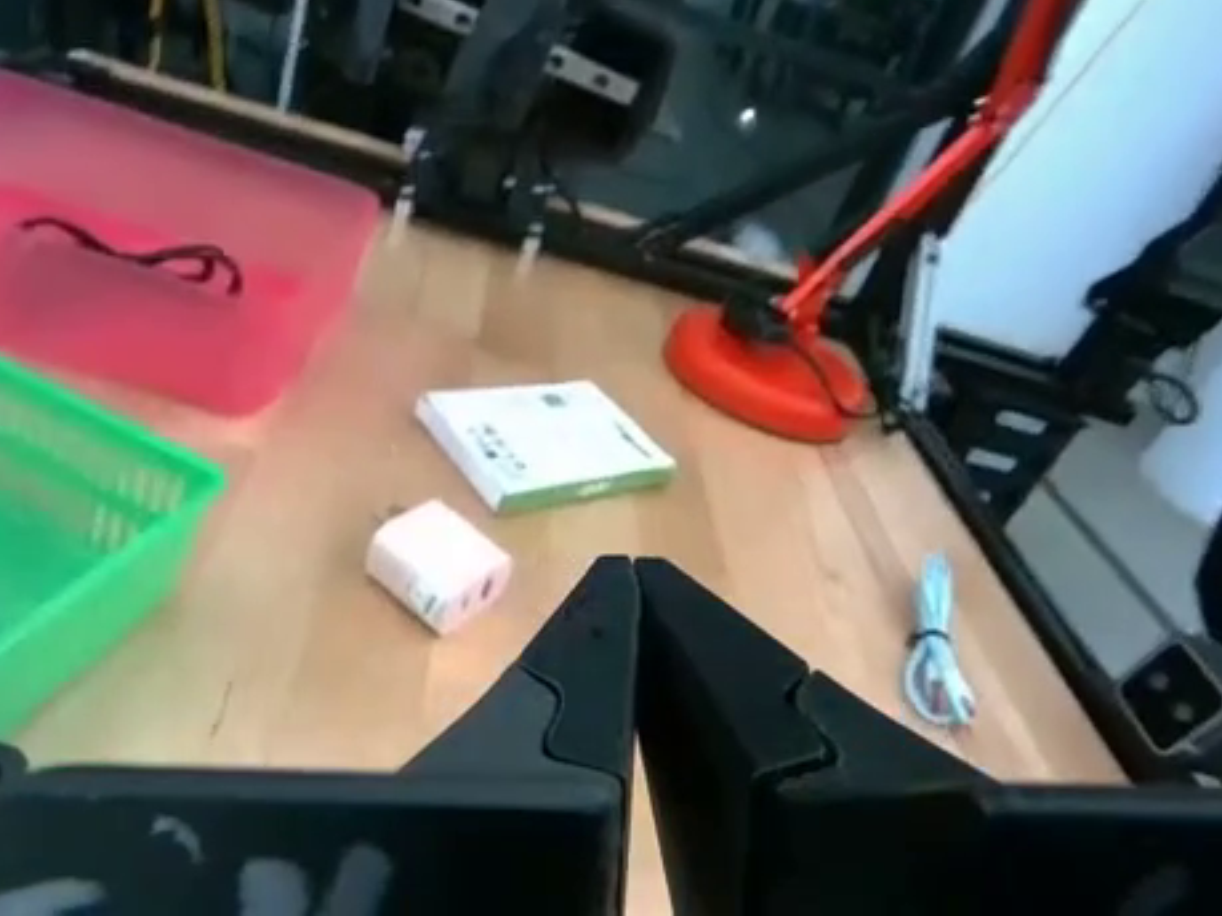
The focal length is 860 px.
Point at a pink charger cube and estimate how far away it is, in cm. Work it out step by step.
Pixel: (435, 560)
Opposite edges: (386, 524), (488, 606)
Size in pixels = √((488 − 386)² + (606 − 524)²) = 131 px
Real size ≈ 5.2 cm
Distance from the camera = focal length × real size ÷ size in pixels = 860 × 5.2 ÷ 131 = 34.1 cm
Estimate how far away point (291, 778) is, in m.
0.04
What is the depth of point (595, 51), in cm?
35.4
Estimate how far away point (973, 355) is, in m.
0.78
